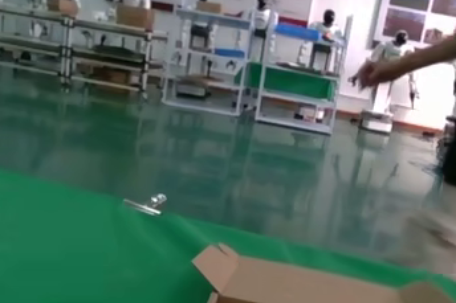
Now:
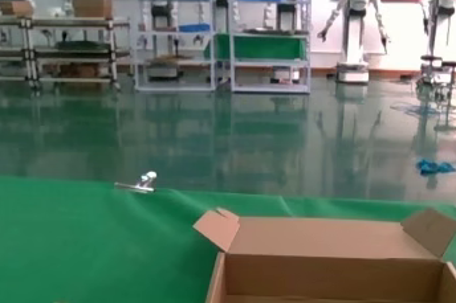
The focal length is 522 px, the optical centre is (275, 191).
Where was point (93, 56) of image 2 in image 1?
[127, 63]
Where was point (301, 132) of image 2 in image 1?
[316, 172]
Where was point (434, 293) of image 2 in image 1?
out of view
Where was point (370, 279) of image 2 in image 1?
out of view
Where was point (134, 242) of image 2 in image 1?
[131, 264]
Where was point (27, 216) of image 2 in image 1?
[32, 219]
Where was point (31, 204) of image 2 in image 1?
[38, 207]
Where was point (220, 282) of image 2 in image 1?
out of view
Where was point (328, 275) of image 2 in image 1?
out of view
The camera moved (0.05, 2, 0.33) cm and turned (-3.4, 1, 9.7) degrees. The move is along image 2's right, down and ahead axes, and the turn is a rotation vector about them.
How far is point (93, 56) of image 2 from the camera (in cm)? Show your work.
Match in image 1: (127, 63)
Lens distortion: small
With the camera's turn undone = (127, 63) rotated by (3.4, -1, -9.7) degrees = (92, 57)
Shift in x = 92 - 93 = -1 px, too small to triangulate
Depth by eye ~ 488.8 cm
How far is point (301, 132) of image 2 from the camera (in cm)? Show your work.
Match in image 1: (316, 172)
Lens distortion: small
With the camera's turn undone = (316, 172) rotated by (3.4, -1, -9.7) degrees = (301, 135)
Shift in y = 135 - 132 = 3 px, too small to triangulate
Depth by eye ~ 375.1 cm
